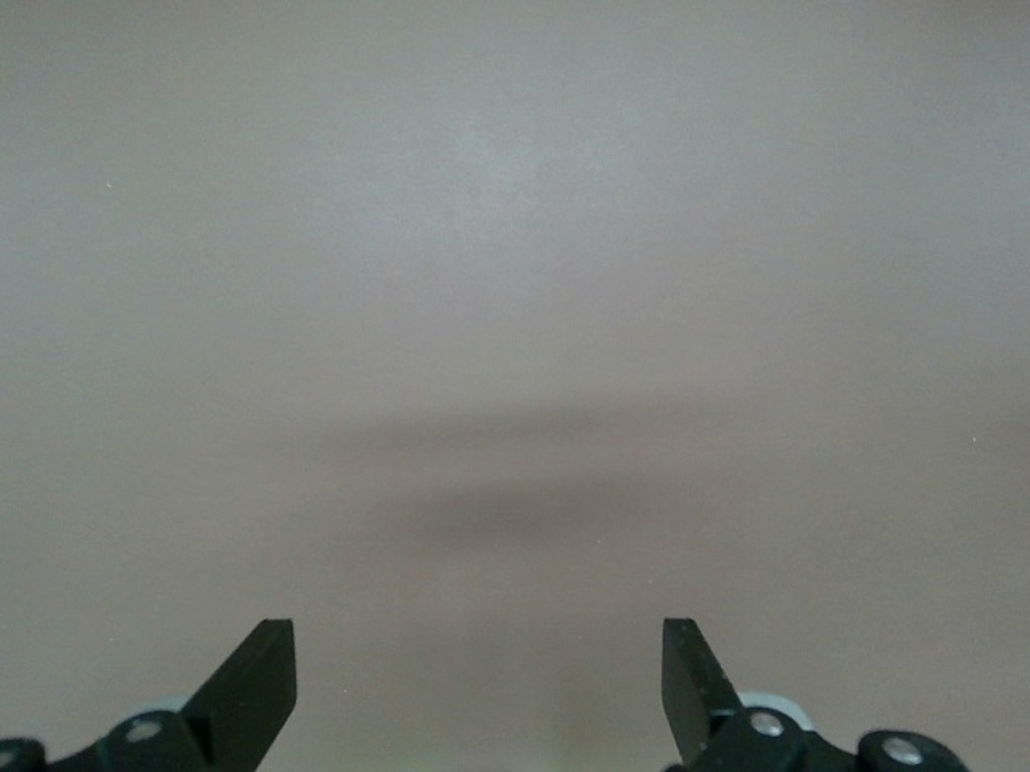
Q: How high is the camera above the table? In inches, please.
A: roughly 22.7 inches
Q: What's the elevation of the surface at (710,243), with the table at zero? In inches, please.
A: roughly 0.0 inches
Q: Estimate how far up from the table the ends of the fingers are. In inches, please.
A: roughly 16.9 inches
